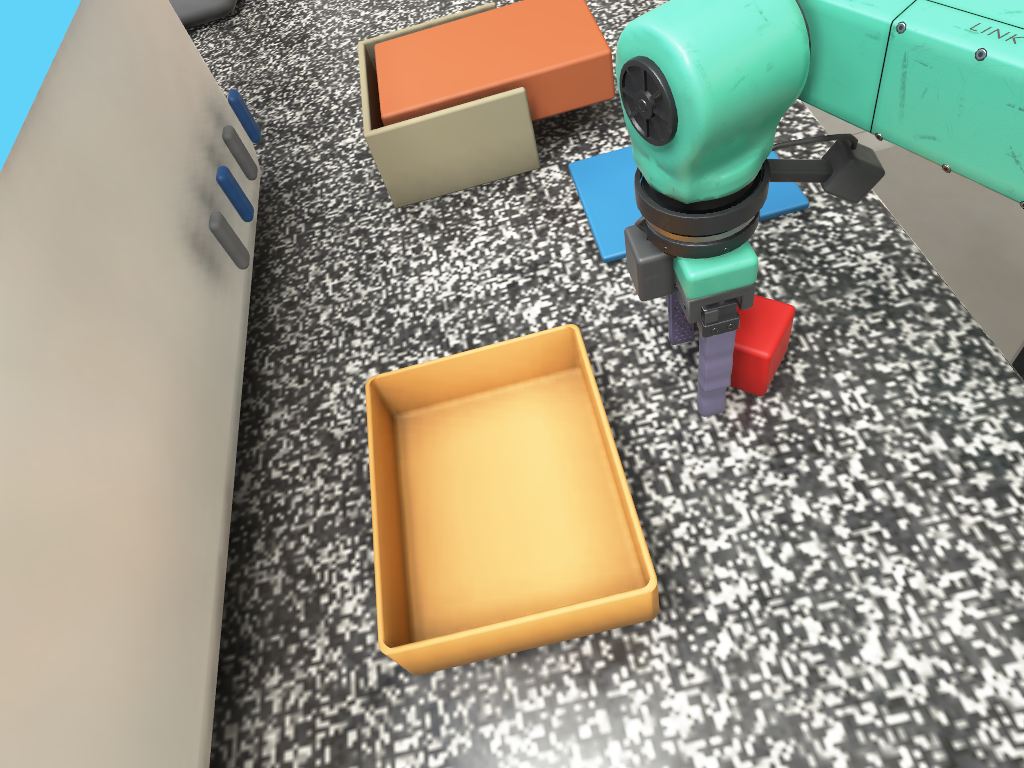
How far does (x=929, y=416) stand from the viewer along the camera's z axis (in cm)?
45.2

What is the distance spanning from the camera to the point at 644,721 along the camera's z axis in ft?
1.255

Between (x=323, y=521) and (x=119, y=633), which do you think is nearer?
(x=119, y=633)

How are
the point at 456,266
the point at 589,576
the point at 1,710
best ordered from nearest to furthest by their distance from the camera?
the point at 1,710
the point at 589,576
the point at 456,266

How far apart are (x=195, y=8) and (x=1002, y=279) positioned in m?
1.696

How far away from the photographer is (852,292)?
0.521 m

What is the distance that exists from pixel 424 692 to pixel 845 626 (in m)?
0.251

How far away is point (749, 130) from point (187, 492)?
0.385 m

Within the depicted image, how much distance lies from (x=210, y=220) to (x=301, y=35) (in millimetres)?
574

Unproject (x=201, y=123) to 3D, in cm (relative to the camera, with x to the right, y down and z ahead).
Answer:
(-27.4, -23.0, 60.2)

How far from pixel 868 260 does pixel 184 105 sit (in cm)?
57.6

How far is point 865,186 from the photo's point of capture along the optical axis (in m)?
0.361

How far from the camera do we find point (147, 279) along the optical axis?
45.1 centimetres

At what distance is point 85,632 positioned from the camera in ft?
1.050

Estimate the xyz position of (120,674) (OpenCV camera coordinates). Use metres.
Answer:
(-0.193, 0.143, 0.335)

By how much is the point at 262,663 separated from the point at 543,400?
0.862ft

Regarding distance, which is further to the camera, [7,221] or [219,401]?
[219,401]

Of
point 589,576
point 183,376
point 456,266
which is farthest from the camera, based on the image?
point 456,266

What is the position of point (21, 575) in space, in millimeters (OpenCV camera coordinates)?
(-211, 82, 293)

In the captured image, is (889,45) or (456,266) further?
(456,266)

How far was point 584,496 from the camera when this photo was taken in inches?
18.26

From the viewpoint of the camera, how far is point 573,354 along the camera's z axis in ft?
1.677

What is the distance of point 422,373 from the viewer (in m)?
0.499
